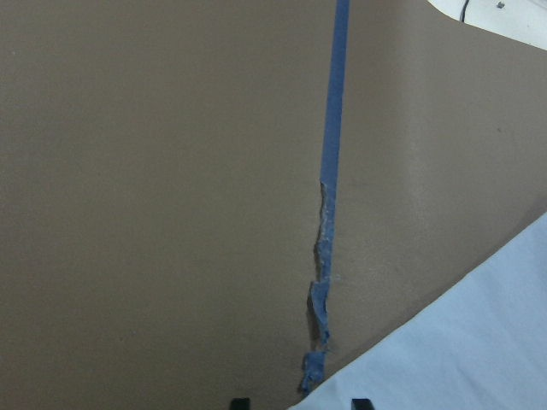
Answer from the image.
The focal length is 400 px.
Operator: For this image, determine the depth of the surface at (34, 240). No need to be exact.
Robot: ~7 in
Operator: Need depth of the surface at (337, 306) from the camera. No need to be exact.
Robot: ~7 in
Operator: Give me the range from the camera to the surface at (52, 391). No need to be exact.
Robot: ~6 in
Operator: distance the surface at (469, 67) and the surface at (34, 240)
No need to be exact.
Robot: ~12 in
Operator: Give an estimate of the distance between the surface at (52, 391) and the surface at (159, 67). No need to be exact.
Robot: ~7 in
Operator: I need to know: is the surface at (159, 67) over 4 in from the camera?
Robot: Yep
